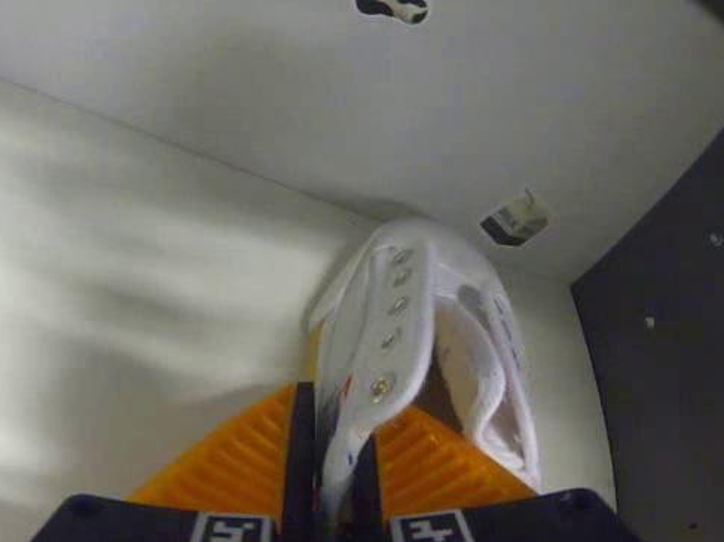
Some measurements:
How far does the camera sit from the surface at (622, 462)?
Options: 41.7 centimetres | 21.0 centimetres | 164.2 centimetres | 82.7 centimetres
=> 21.0 centimetres
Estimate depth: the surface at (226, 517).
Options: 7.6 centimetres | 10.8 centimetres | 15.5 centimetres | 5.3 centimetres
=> 7.6 centimetres
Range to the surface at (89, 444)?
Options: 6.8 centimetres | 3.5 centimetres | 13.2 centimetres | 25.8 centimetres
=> 13.2 centimetres
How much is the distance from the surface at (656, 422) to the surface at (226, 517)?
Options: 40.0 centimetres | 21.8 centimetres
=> 21.8 centimetres
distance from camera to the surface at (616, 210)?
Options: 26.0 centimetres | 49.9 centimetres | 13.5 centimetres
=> 26.0 centimetres
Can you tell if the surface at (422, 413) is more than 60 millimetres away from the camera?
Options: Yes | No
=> Yes
